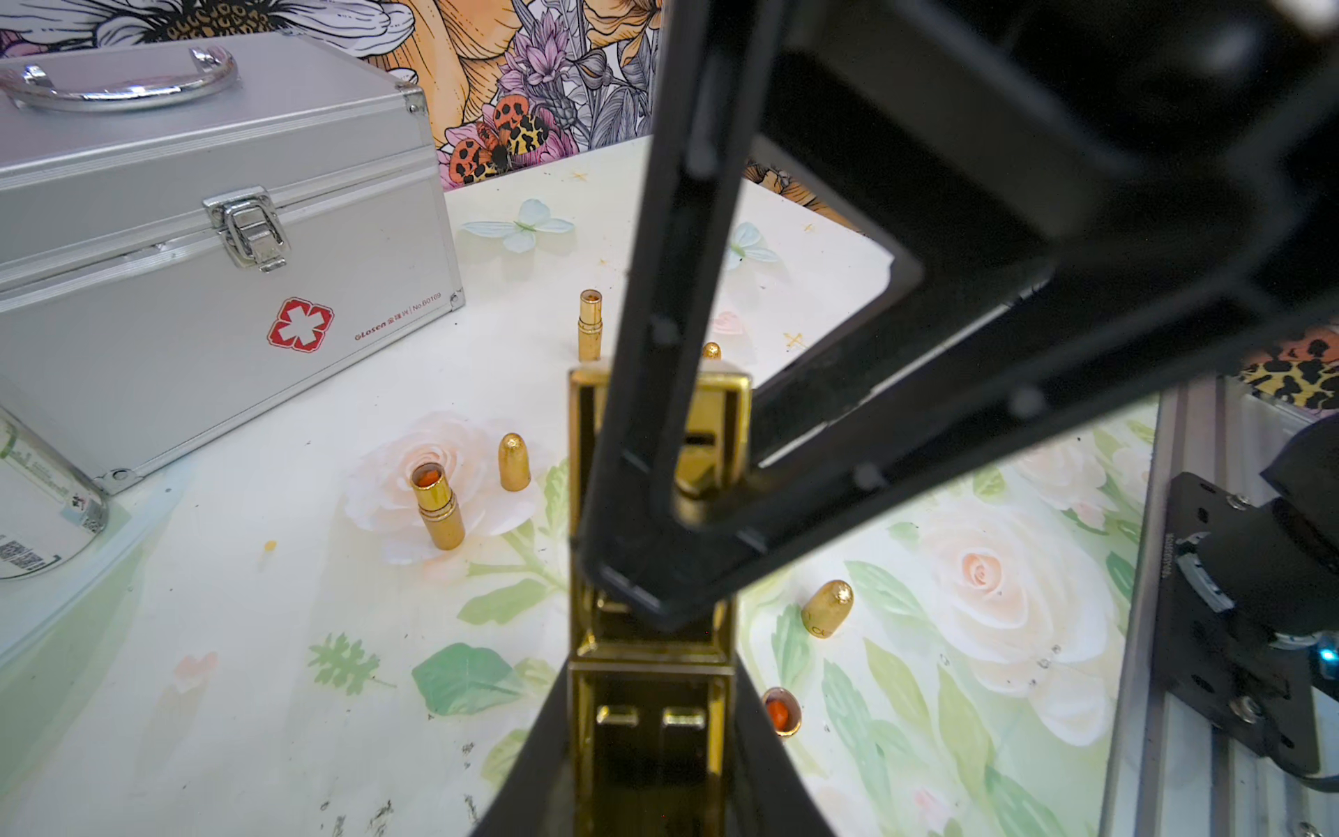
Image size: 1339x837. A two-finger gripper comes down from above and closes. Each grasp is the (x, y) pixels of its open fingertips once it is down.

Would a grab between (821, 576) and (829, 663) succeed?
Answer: Yes

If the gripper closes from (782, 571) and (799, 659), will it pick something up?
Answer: No

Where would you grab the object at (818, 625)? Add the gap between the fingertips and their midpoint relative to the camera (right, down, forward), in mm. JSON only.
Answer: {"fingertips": [[793, 588], [850, 649]], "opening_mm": 40, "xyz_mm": [95, 115, 269]}

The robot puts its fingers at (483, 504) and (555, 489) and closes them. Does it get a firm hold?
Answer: No

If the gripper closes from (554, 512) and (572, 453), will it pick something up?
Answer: No

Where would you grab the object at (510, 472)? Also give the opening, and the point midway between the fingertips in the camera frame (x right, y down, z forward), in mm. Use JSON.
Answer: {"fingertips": [[482, 485], [547, 459]], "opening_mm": 44, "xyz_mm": [-92, 42, 310]}

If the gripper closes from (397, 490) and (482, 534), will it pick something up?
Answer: Yes

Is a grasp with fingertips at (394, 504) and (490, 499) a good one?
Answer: Yes

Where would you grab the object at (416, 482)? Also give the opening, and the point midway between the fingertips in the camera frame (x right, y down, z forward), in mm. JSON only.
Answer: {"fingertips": [[402, 528], [476, 495]], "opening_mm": 40, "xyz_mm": [-121, 57, 265]}

